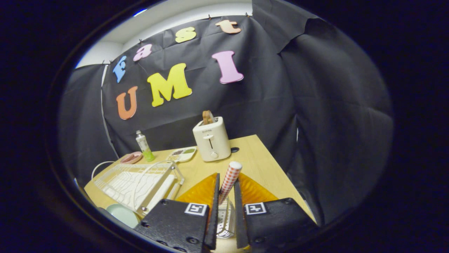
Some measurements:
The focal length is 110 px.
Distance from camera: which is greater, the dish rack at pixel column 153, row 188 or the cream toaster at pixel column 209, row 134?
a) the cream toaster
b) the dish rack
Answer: a) the cream toaster
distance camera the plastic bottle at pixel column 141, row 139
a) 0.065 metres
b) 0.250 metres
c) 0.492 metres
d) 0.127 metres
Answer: c) 0.492 metres
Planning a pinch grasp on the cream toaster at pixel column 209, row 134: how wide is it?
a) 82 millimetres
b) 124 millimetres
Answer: b) 124 millimetres
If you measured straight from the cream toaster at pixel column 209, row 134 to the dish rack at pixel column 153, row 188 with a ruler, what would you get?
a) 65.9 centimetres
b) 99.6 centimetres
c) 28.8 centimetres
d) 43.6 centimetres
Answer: c) 28.8 centimetres
